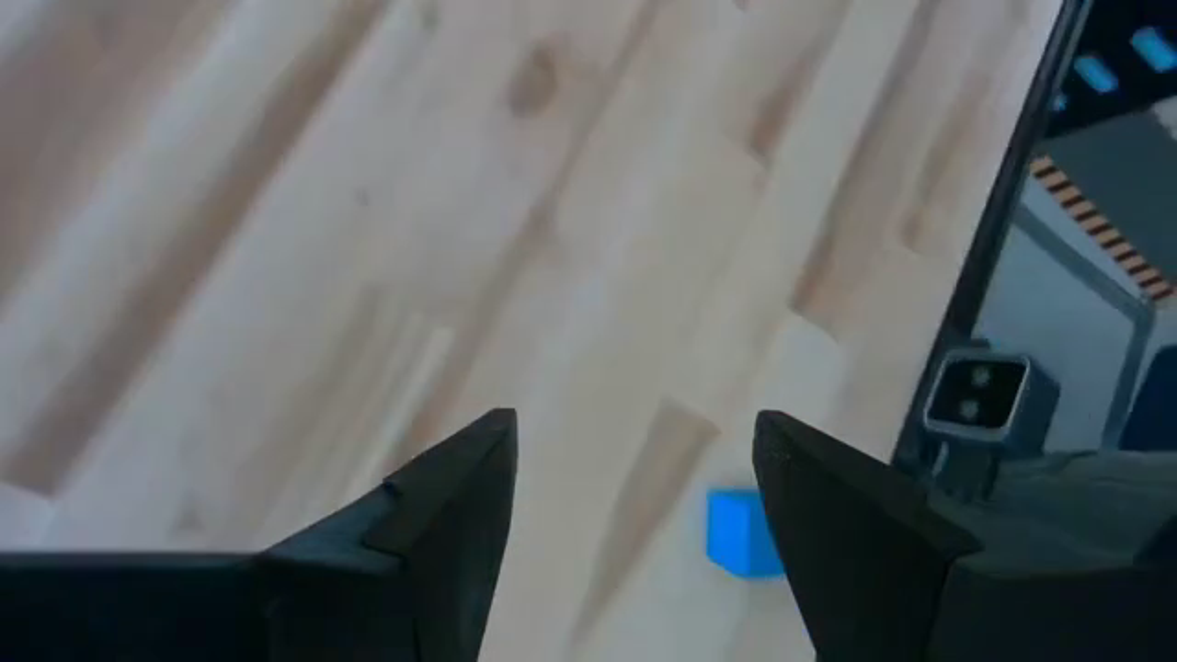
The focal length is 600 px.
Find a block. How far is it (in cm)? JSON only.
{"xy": [740, 534], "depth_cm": 25.0}
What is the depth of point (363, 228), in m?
0.229
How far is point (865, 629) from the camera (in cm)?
7.3
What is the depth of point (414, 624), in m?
0.060
